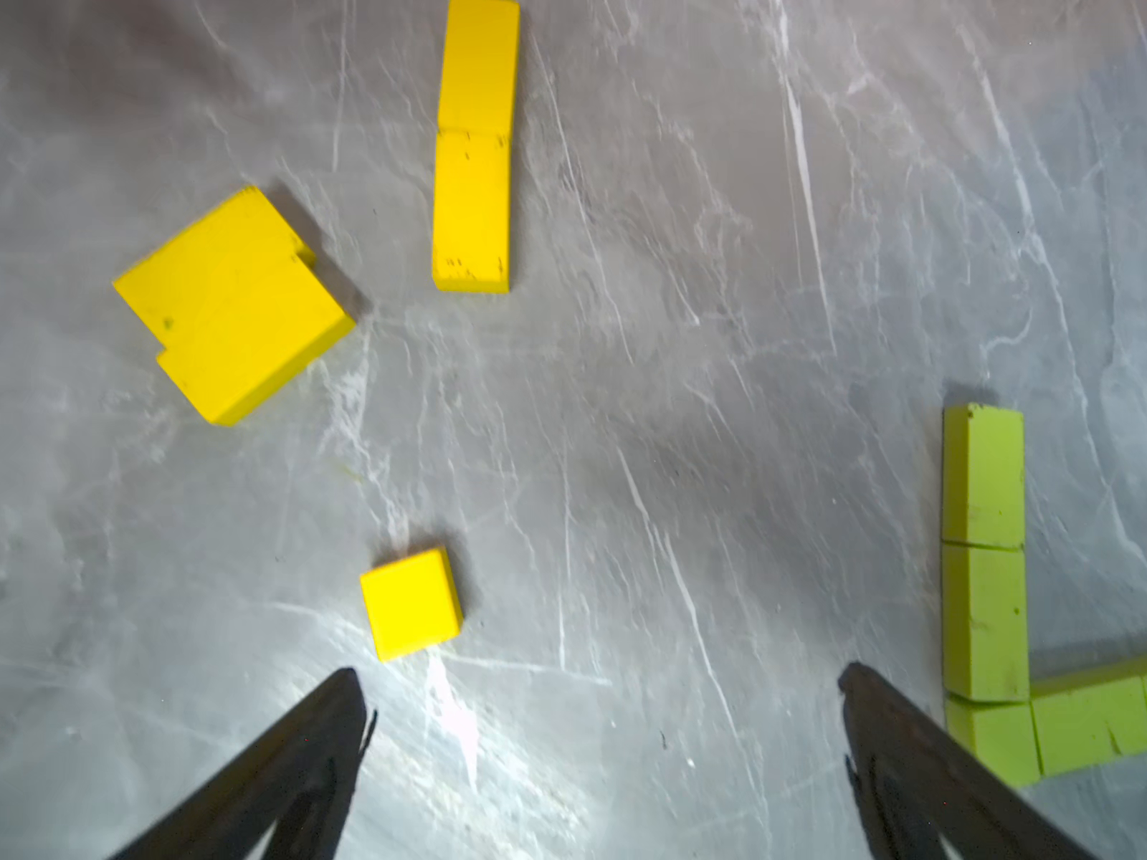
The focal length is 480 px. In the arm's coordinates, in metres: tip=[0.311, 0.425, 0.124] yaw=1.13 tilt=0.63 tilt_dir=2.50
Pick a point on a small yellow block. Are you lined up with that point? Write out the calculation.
Small yellow block: at (406, 589)
Going straight down, the gripper lands at: (570, 592)
Error right in the image ≈ -0.062 m
Error up in the image ≈ 0.005 m
Image right, in the arm's axes = (cos(yaw), sin(yaw)) = (cos(1.13), sin(1.13)) = (0.427, 0.904)
Image up, in the arm's axes = (-sin(yaw), cos(yaw)) = (-0.904, 0.427)
Move = error right · image right + error up · image up = -0.062 · (0.427, 0.904) + 0.005 · (-0.904, 0.427) = (-0.031, -0.054) m
Target = tip + move = (0.311, 0.425) + (-0.031, -0.054) = (0.280, 0.371) m
Length of the move = √((-0.031)² + (-0.054)²) = 0.062 m
Lined up (within 0.02 m)? 0.062 ≥ 0.02, so no
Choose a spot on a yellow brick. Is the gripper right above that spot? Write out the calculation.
Yellow brick: at (172, 288)
Going straight down, the gripper lands at: (570, 592)
Error right in the image ≈ -0.152 m
Error up in the image ≈ 0.107 m
Image right, in the arm's axes = (cos(yaw), sin(yaw)) = (cos(1.13), sin(1.13)) = (0.427, 0.904)
Image up, in the arm's axes = (-sin(yaw), cos(yaw)) = (-0.904, 0.427)
Move = error right · image right + error up · image up = -0.152 · (0.427, 0.904) + 0.107 · (-0.904, 0.427) = (-0.162, -0.092) m
Target = tip + move = (0.311, 0.425) + (-0.162, -0.092) = (0.149, 0.333) m
Length of the move = √((-0.162)² + (-0.092)²) = 0.186 m
Lined up (within 0.02 m)? 0.186 ≥ 0.02, so no
